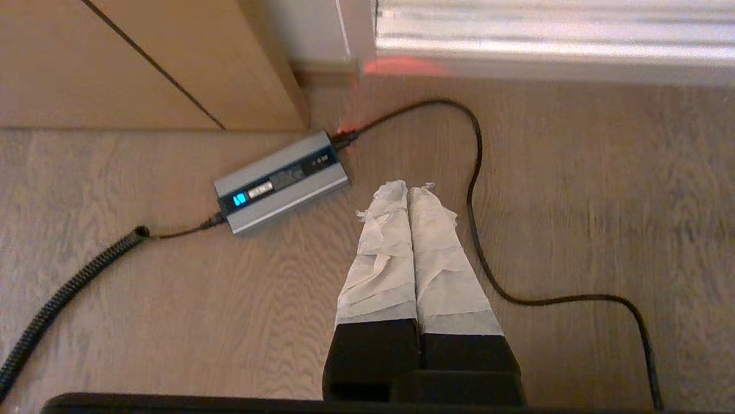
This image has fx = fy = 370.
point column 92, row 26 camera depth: 44.0 cm.
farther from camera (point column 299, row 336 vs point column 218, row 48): Point column 299, row 336.
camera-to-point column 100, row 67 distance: 52.6 cm.
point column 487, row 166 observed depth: 70.7 cm.
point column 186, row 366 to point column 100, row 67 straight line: 50.8 cm.
